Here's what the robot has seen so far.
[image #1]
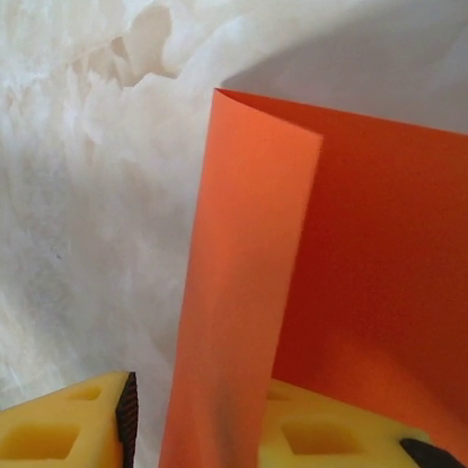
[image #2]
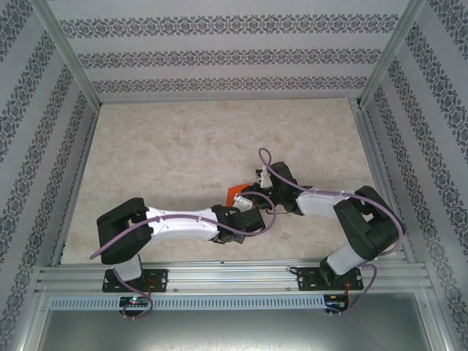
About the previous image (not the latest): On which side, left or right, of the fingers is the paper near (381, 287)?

right

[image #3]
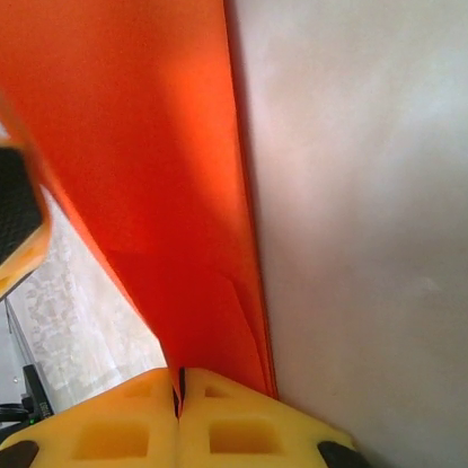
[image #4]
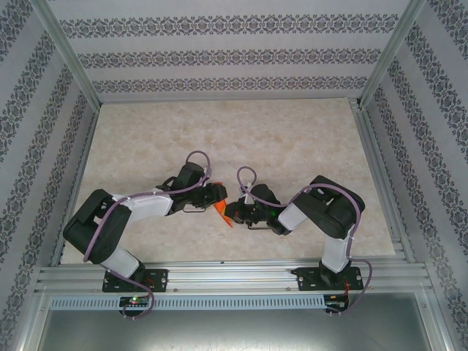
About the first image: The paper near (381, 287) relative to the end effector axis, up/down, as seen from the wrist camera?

It's 0.015 m up.

